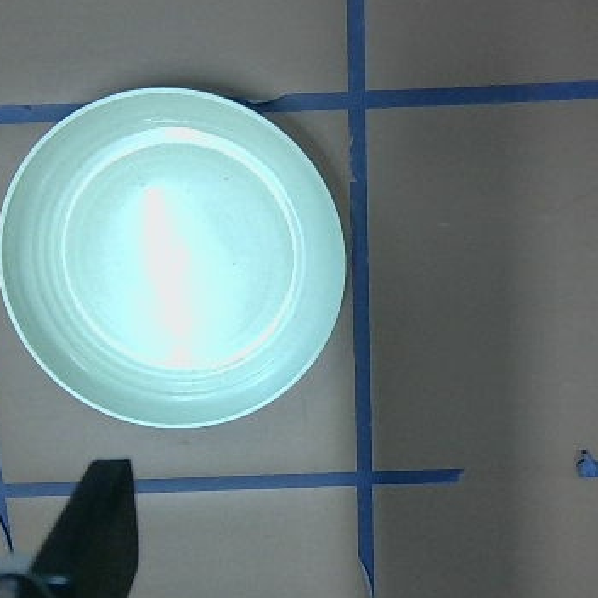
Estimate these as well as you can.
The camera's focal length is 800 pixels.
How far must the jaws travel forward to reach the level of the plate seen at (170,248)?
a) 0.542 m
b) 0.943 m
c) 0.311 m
c
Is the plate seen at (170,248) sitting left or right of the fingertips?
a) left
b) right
a
